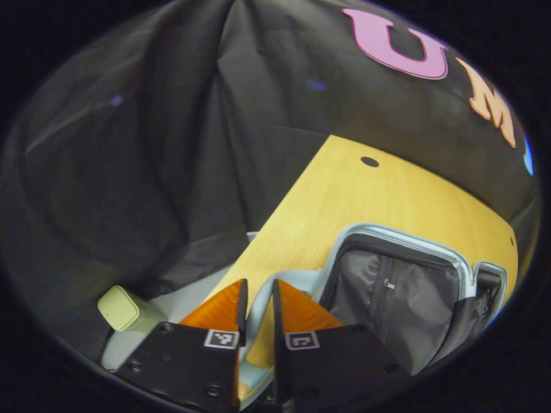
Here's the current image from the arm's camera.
How far away does the wooden table at (356, 195) sit from the point where this was shot? Tell me briefly.

Around 13 inches.

I need to know if point (334, 156) is closer than 11 inches to the camera.

No.

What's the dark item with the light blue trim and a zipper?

It's an open bag or case with a dark zippered lining.

which one is more distant point (163, 110) or point (252, 188)
Tell me briefly.

Probably point (252, 188).

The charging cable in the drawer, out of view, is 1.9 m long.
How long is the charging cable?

1.9 m

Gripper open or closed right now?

Open

camera to point (276, 115) distance pls
Tell me briefly.

Approximately 21 inches.

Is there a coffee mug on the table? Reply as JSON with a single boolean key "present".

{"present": false}

